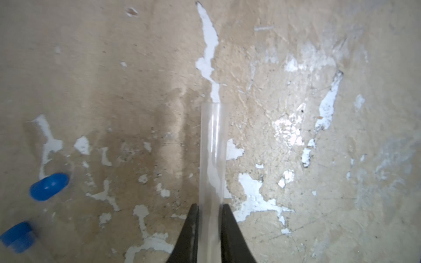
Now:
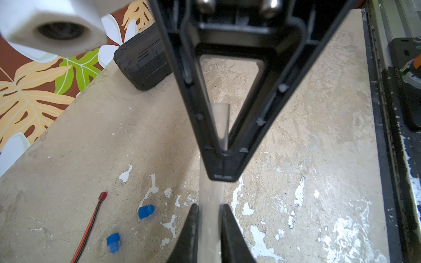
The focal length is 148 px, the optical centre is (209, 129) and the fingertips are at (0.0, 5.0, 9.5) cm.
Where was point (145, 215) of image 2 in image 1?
[50, 194]
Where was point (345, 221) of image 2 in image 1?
[398, 140]
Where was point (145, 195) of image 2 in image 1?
[43, 157]
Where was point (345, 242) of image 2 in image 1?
[388, 172]
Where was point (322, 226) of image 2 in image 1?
[357, 155]
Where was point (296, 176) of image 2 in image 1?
[325, 73]
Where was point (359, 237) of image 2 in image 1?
[413, 161]
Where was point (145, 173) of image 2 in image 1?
[25, 118]
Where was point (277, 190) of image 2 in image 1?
[287, 107]
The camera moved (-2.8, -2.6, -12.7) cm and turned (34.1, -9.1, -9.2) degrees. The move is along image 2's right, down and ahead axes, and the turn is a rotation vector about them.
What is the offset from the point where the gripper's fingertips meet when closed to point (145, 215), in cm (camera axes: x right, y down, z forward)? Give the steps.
Match in image 1: (50, 194)
Lens distortion: small
Without the rotation = (50, 194) rotated by (-34.1, 9.1, 9.2) degrees = (15, 282)
Parallax in x = 15 − 145 = -130 px
Pixels from centre = 15 − 209 = -194 px
Depth = (focal length × move right − pixels from centre × move ahead) ÷ parallax = (148 × (-2.8) − (-194) × (-12.7)) ÷ (-130) = (-414.4 − 2463.8) ÷ (-130) = -2878.2 ÷ (-130) = 22.1 cm
Right of the camera ≈ -9.7 cm
Down from the camera ≈ 12.0 cm
Offset = (right, down, depth) − fingertips = (-9.7, 12.0, 22.1) − (0.0, 5.0, 9.5) = (-9.7, 7.0, 12.6) cm
Between the fingers? no
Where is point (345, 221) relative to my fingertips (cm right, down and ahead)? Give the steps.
Match in image 1: (398, 140)
Lens distortion: small
Without the rotation = (398, 140) rotated by (-34.1, 9.1, 9.2) degrees = (583, 343)
Parallax in x = 583 − 345 = 238 px
Pixels from centre = 583 − 209 = 374 px
Depth = (focal length × move right − pixels from centre × move ahead) ÷ parallax = (148 × (-2.8) − 374 × (-12.7)) ÷ 238 = (-414.4 − (-4749.8)) ÷ 238 = 4335.4 ÷ 238 = 18.2 cm
Right of the camera ≈ 16.8 cm
Down from the camera ≈ 10.6 cm
Offset = (right, down, depth) − fingertips = (16.8, 10.6, 18.2) − (0.0, 5.0, 9.5) = (16.8, 5.6, 8.7) cm
Between the fingers? no
